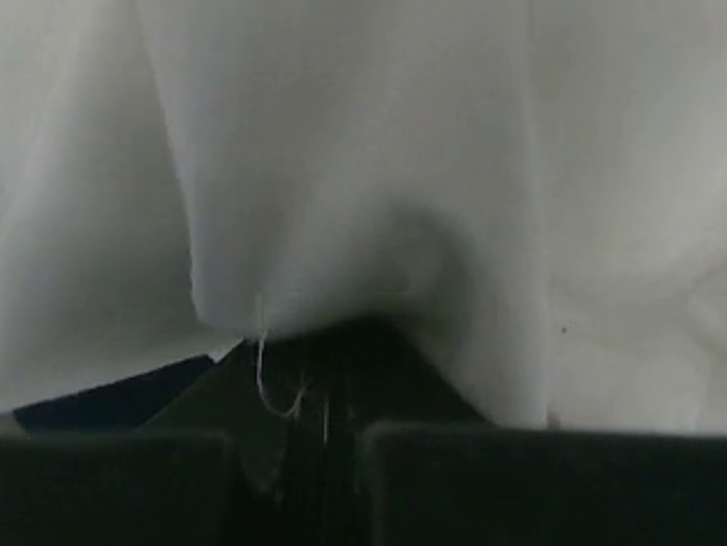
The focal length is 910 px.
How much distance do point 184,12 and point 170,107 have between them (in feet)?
0.035

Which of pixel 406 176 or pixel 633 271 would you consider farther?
pixel 633 271

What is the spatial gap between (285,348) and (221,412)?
19 millimetres

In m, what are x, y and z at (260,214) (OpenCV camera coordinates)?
(-0.012, -0.007, 0.104)

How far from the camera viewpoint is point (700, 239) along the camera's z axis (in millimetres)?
130

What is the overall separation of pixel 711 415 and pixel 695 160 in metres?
0.040

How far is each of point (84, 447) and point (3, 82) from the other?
7.8 cm

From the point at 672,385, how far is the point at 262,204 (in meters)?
0.071

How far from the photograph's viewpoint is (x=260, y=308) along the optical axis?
0.355ft

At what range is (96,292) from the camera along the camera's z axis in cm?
10.8

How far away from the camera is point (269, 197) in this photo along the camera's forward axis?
4.08 inches

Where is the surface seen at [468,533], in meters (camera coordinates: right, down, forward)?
(0.004, 0.009, 0.033)

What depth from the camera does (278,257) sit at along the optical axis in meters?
0.106

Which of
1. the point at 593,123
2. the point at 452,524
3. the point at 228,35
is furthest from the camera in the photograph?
the point at 593,123

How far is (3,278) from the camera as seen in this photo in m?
0.104

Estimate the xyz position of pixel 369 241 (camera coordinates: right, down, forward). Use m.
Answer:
(0.001, -0.004, 0.105)

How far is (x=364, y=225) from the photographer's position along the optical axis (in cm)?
10.5

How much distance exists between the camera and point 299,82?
0.102m

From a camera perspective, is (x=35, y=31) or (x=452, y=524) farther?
(x=35, y=31)

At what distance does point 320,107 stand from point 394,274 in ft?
0.070

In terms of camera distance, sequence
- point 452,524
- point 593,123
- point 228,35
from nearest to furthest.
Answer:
point 452,524 → point 228,35 → point 593,123

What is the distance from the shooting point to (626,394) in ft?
0.451

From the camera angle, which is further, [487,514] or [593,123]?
[593,123]
